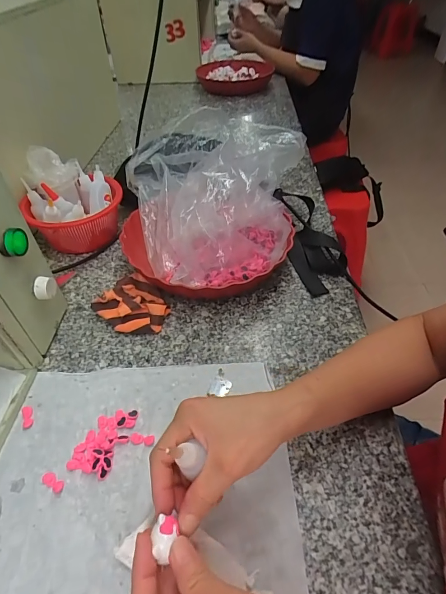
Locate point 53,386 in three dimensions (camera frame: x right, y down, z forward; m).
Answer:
(-0.190, 0.101, 0.398)

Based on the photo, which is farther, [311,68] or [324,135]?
[324,135]

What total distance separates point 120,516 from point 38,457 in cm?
10.3

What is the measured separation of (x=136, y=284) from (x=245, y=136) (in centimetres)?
34.1

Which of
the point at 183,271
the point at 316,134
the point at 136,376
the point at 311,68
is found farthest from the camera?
the point at 316,134

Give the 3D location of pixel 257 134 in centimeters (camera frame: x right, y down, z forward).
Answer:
(6.1, -29.2, 63.3)

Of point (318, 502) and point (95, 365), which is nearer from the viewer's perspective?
point (318, 502)

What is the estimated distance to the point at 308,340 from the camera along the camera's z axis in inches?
17.10

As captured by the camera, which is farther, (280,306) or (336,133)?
(336,133)

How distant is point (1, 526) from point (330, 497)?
284mm

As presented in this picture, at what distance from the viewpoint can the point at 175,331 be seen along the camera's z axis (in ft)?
1.472

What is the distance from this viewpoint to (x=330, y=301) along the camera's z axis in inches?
18.84

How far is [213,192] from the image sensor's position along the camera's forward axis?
1.427 feet

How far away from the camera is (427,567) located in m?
0.277

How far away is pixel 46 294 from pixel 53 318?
0.211 ft

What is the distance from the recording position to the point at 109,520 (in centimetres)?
30.4

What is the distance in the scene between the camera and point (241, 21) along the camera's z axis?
4.326 ft

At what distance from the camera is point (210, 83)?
3.516ft

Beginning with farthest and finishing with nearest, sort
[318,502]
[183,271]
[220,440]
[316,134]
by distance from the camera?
[316,134]
[183,271]
[318,502]
[220,440]

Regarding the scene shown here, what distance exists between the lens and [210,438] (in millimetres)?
248

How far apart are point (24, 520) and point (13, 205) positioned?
0.296 m

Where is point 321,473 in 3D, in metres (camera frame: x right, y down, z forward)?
(0.090, 0.163, 0.326)

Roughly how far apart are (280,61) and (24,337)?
1.190m
